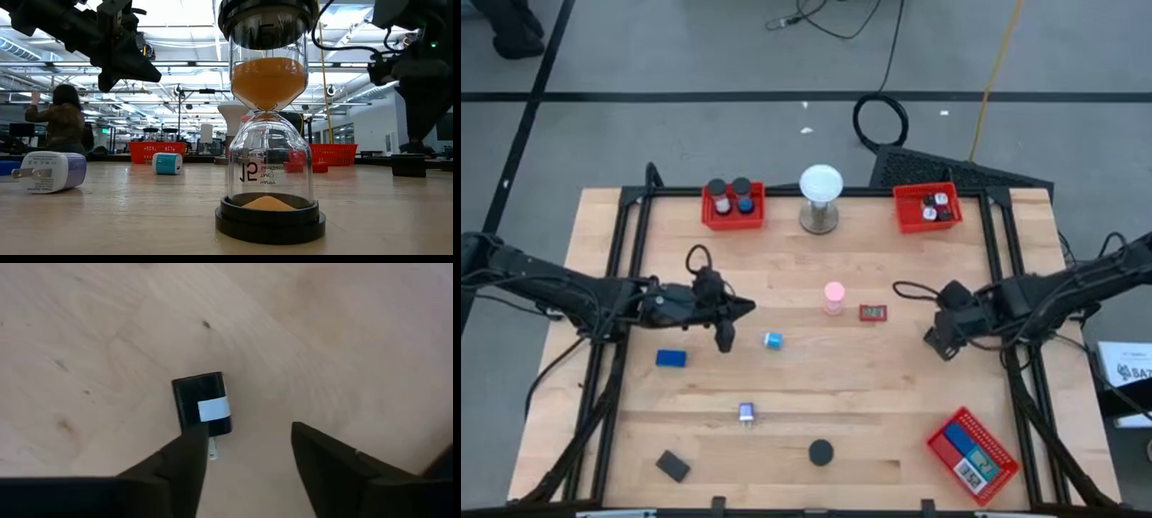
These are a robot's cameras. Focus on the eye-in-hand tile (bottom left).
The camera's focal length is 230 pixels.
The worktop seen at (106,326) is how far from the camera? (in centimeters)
16.7 cm
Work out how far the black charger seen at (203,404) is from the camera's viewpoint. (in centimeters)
13.7 cm
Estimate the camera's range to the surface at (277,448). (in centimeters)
17.2 cm
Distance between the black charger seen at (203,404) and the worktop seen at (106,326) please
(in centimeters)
9.8 cm
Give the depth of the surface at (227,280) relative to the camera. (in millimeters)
161 mm
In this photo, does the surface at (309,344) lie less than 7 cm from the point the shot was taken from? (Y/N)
N
